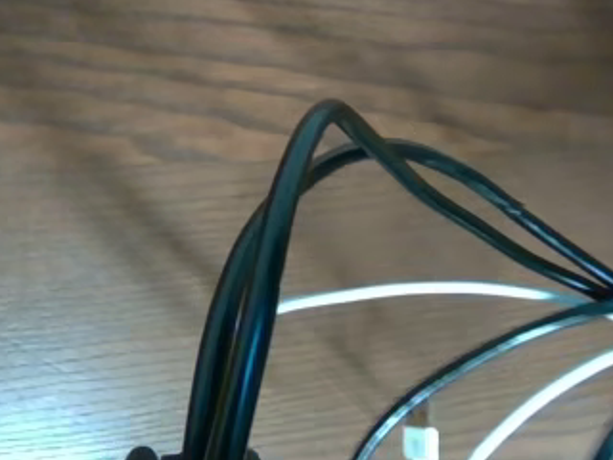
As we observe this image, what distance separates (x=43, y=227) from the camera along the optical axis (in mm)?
243

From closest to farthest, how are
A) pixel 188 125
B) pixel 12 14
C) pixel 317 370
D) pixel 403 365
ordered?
pixel 12 14 → pixel 188 125 → pixel 317 370 → pixel 403 365

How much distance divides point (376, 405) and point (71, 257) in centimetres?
17.0

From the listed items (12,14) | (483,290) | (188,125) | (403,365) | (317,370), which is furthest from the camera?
(483,290)

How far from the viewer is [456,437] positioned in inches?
13.62

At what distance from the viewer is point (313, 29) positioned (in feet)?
0.996

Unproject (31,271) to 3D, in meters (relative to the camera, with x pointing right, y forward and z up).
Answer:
(-0.113, 0.240, -0.017)

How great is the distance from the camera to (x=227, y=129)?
282 millimetres

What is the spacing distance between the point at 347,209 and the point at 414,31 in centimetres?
9.7

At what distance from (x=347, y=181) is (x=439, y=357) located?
0.351ft

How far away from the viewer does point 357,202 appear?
0.316m

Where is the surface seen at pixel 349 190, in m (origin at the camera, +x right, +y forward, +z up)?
(0.019, 0.313, 0.019)

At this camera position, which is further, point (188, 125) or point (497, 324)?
point (497, 324)

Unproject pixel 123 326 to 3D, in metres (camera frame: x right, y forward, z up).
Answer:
(-0.079, 0.259, -0.042)

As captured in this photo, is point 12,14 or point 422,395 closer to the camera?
point 12,14

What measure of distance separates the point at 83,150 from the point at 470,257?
0.685 ft

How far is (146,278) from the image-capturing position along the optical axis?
0.264m

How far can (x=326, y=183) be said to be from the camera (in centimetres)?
30.7

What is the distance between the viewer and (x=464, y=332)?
34.8 cm

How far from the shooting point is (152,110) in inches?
10.46

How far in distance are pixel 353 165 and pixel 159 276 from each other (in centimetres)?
11.1

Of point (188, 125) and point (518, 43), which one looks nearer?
point (188, 125)

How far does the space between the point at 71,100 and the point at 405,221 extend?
6.82 inches
